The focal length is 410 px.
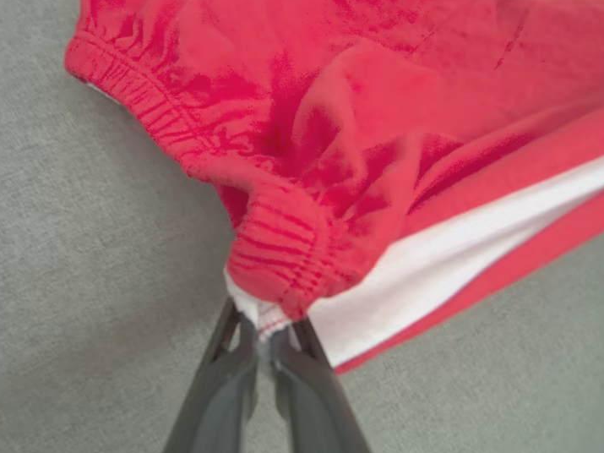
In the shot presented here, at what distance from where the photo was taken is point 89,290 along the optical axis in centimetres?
17.5

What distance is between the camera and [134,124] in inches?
8.00

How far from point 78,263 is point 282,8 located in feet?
0.558

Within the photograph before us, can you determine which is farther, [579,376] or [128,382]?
[579,376]

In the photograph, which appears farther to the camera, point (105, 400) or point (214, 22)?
point (214, 22)

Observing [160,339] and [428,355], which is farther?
[428,355]

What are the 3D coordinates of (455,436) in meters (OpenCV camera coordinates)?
(0.086, 0.118, 0.226)

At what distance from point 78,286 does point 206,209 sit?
0.068m

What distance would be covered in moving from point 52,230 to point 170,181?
5.7cm

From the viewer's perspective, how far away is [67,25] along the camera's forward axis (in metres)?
0.211

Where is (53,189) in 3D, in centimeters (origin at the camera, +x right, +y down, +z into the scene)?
(-11.3, -1.7, 18.2)

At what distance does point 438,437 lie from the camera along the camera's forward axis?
22.1cm

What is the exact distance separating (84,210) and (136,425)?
3.89 inches

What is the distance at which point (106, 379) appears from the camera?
6.59 inches

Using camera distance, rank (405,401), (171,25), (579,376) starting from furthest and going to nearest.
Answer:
(579,376)
(405,401)
(171,25)

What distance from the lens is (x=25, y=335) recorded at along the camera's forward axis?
0.161 m

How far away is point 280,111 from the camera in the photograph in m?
0.199

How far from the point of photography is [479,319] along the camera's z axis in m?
0.245

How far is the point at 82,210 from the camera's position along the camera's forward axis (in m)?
0.183

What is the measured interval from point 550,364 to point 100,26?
0.316 m

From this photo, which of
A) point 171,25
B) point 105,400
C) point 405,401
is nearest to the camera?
point 105,400

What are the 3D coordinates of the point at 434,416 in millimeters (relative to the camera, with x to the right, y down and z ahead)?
(73, 104, 222)

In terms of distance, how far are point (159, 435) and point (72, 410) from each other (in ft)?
0.125
